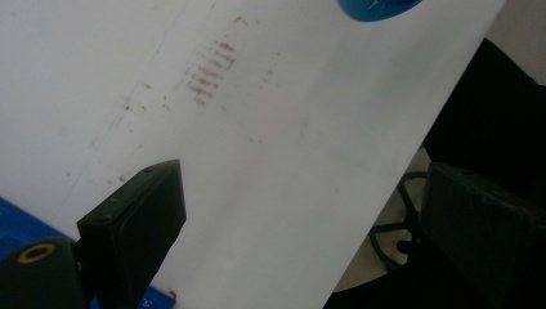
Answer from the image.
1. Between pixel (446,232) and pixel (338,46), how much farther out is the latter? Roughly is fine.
0.23 m.
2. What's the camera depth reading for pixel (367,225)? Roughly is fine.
0.31 m.
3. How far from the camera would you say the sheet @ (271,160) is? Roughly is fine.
0.30 m.
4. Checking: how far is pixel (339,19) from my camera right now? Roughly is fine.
0.31 m.
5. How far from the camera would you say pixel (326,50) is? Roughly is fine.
0.31 m.
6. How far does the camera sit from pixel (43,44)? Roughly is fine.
0.30 m.
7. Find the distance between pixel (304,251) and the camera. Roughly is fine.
0.30 m.
